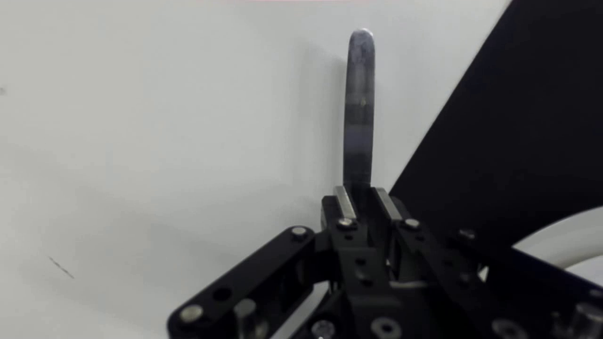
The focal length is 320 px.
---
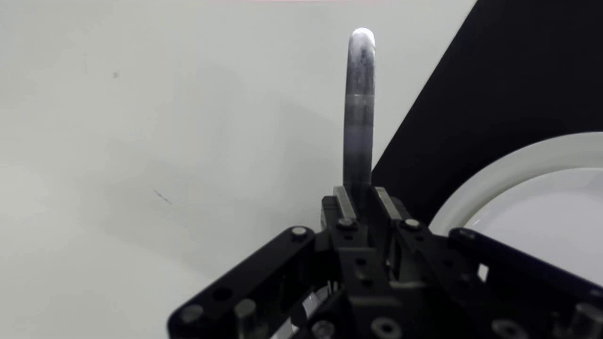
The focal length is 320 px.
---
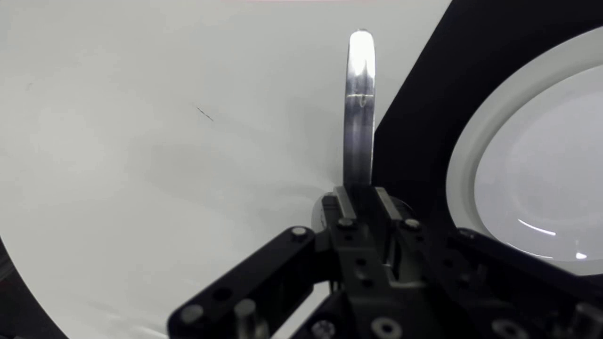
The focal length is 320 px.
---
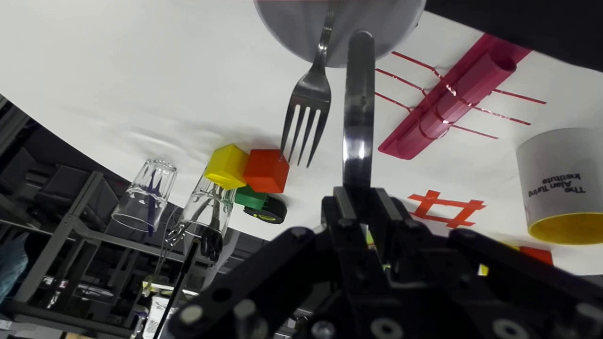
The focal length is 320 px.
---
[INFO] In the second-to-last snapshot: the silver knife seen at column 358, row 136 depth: 16.5 cm
